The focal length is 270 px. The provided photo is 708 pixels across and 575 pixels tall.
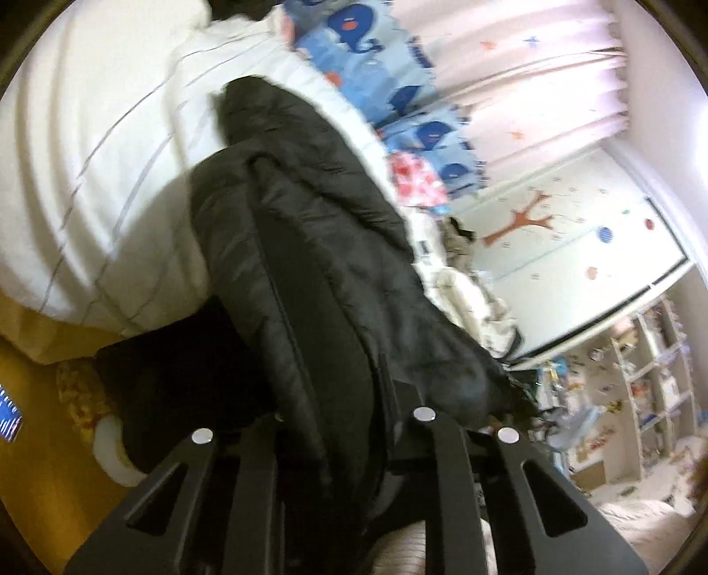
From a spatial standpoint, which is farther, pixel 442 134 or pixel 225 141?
pixel 442 134

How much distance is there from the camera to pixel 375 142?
3.664 ft

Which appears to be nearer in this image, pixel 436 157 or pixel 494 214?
pixel 436 157

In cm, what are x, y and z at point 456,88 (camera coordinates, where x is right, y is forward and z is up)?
(54.4, 106.8, 111.8)

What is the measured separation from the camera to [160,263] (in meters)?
0.18

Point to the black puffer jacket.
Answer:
(319, 283)

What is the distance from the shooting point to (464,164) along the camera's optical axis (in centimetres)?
152.0

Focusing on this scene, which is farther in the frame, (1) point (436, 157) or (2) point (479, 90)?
(1) point (436, 157)

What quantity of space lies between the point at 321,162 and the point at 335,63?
1049 millimetres

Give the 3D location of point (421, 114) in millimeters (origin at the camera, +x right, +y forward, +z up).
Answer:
(339, 1137, 928)

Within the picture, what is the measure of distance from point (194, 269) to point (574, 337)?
76.57 inches

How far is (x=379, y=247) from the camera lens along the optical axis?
15.91 inches

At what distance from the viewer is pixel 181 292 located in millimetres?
205

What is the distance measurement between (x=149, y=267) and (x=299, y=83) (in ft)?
2.77

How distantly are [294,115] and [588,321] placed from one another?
6.283 feet

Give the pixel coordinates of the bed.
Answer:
[89, 155]

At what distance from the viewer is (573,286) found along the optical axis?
1.39 metres

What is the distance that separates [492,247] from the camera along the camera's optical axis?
1.84 m

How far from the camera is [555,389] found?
1361 mm
